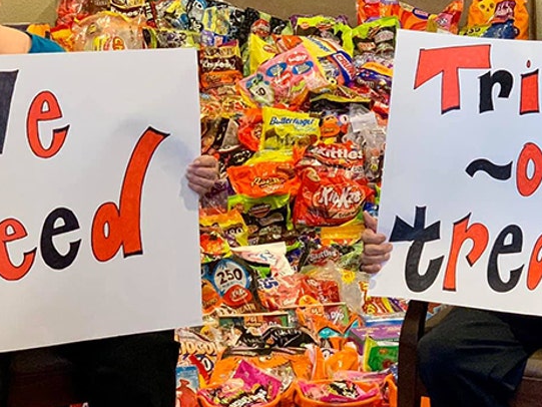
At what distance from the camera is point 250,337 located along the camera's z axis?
9.15 ft

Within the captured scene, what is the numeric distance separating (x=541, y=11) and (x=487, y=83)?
2249 millimetres

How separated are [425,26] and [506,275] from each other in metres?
1.95

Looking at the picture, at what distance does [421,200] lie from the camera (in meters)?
1.99

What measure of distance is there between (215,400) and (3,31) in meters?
0.81

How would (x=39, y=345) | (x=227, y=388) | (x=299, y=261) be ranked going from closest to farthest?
(x=39, y=345) < (x=227, y=388) < (x=299, y=261)

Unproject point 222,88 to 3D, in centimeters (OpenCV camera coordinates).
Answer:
(-13, -32, 357)

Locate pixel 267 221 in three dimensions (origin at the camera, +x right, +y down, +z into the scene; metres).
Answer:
(-0.01, 0.04, 3.21)

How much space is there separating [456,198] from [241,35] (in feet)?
6.27

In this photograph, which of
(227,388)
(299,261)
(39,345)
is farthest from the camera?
(299,261)

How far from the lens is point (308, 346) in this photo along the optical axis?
2.74m

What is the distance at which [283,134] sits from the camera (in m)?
3.30

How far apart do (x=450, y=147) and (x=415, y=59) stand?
0.15 m

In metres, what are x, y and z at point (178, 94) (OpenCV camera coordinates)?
(-0.14, -0.17, 1.95)

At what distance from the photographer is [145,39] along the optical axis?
3.68 m

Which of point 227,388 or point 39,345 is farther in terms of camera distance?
point 227,388

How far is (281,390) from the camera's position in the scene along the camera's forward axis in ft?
8.38

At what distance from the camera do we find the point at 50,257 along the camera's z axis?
75.5 inches

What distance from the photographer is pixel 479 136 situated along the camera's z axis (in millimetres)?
1973

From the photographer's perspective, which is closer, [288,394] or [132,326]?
[132,326]

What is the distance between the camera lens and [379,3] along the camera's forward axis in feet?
12.6

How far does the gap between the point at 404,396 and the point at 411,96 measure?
19.6 inches
